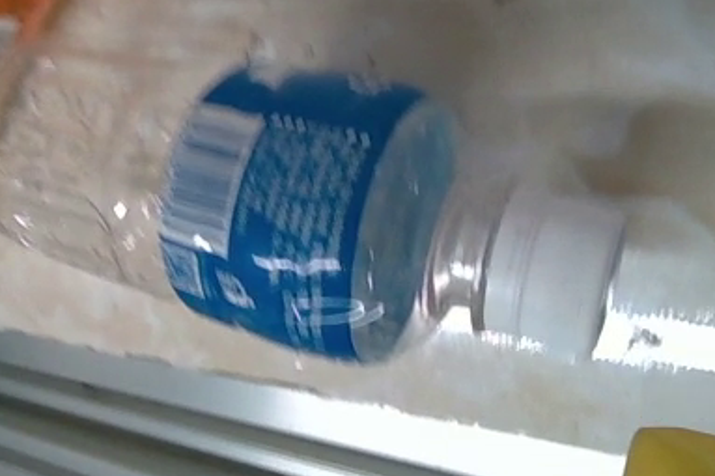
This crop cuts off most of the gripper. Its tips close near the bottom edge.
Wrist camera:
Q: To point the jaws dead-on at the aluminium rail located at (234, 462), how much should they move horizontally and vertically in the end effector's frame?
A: Left by 1.2 cm / down by 12.0 cm
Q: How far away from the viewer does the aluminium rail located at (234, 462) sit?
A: 24.9 cm
